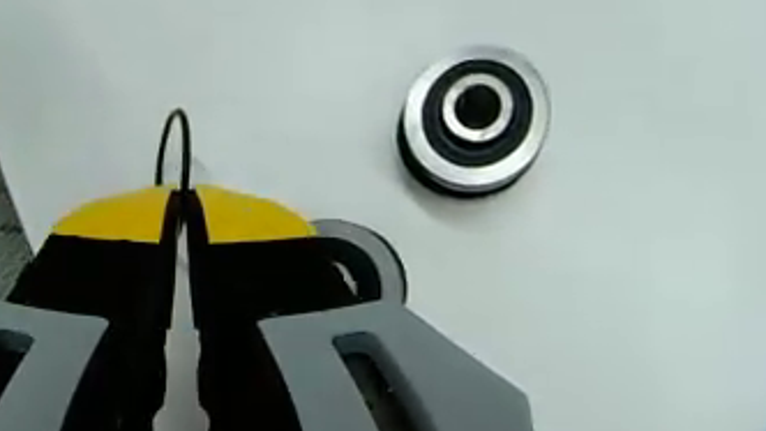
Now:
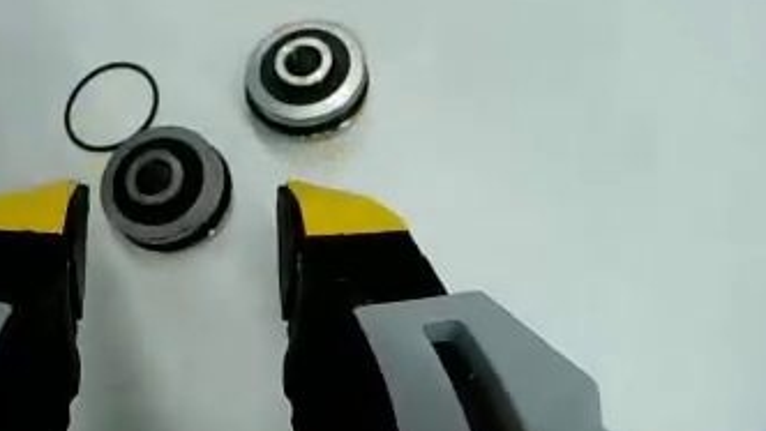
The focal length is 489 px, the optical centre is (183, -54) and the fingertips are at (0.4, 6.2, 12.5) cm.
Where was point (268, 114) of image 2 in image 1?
[437, 178]
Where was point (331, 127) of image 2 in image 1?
[508, 187]
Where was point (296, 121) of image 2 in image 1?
[474, 186]
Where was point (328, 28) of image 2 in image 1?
[493, 57]
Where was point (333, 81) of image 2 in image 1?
[517, 130]
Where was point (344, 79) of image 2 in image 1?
[529, 125]
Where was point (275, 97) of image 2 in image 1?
[446, 158]
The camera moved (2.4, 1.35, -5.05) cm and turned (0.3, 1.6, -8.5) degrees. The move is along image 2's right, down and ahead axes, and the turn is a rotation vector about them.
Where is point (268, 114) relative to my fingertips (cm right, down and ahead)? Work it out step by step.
Same point in image 1: (437, 178)
Lens distortion: too large to triangulate
Estimated depth ≈ 14.9 cm
Right of the camera ≈ 2.7 cm
Down from the camera ≈ 5.4 cm
Offset = (right, down, depth) − fingertips = (2.7, 5.4, 14.9) − (0.4, 6.2, 12.5) = (2.3, -0.8, 2.4) cm
If I closed now, would that point be between the fingertips? no
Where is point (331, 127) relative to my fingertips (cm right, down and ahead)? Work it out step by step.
Same point in image 1: (508, 187)
Lens distortion: too large to triangulate
Estimated depth ≈ 14.7 cm
Right of the camera ≈ 4.8 cm
Down from the camera ≈ 5.9 cm
Offset = (right, down, depth) − fingertips = (4.8, 5.9, 14.7) − (0.4, 6.2, 12.5) = (4.4, -0.3, 2.2) cm
If I closed now, would that point be between the fingertips? no
